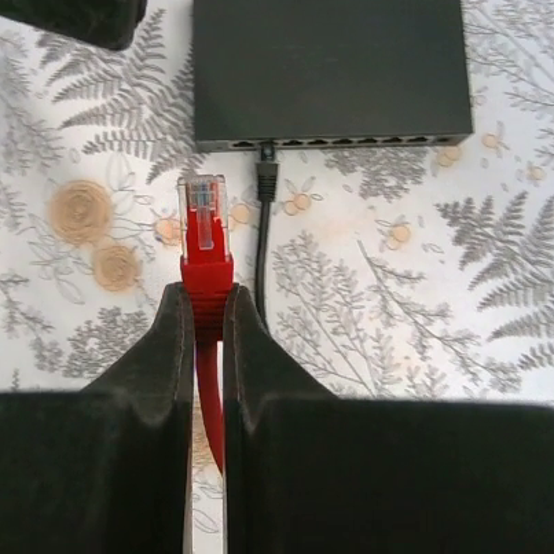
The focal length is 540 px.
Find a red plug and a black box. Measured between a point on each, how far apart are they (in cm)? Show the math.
Red plug: at (206, 261), depth ≈ 13.5 cm
Black box: at (307, 59), depth ≈ 31.0 cm
Difference in the image plane ≈ 11.9 cm
Depth difference = 31.0 - 13.5 = 17.5 cm
Distance = sqrt(difference in the image plane^2 + depth difference^2) = sqrt(11.9^2 + 17.5^2) = 21.2 cm
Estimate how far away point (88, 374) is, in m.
0.316
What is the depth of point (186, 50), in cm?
34.1
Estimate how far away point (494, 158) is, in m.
0.323
